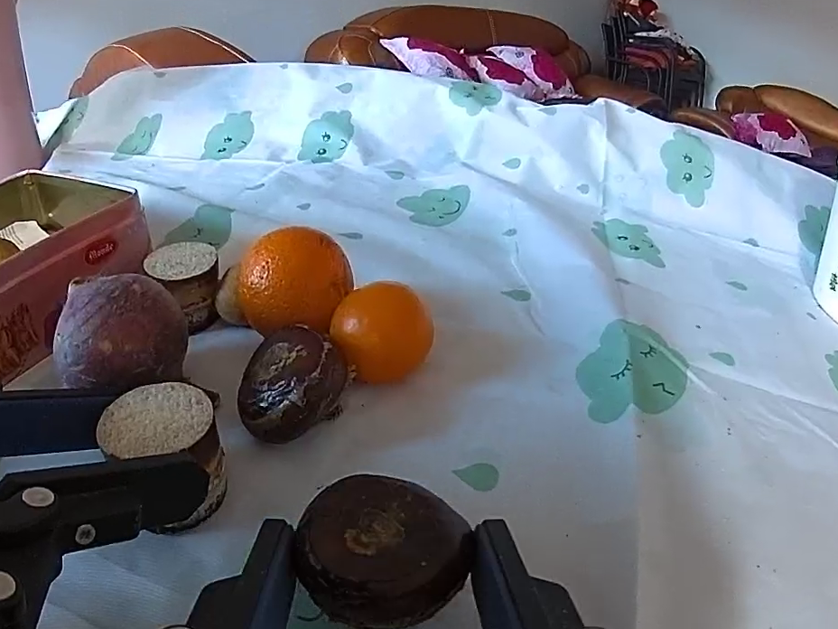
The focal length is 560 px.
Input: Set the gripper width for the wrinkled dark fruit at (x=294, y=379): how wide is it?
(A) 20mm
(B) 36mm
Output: (B)
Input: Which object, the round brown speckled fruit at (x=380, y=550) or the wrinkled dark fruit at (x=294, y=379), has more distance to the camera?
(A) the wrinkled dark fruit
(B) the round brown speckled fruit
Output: (A)
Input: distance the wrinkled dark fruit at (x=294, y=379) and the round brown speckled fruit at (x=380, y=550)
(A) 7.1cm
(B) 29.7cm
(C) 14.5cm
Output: (A)
